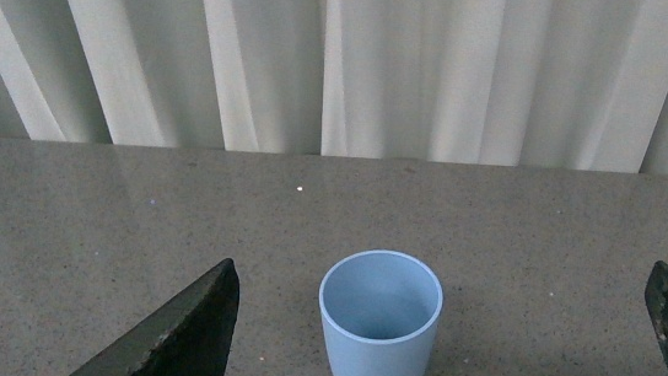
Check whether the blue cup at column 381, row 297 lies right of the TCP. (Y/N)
N
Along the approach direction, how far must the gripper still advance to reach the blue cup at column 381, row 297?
The blue cup at column 381, row 297: 0.196 meters.
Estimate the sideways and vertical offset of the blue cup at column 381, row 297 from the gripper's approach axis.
Move 0.017 meters to the left and 0.195 meters down.
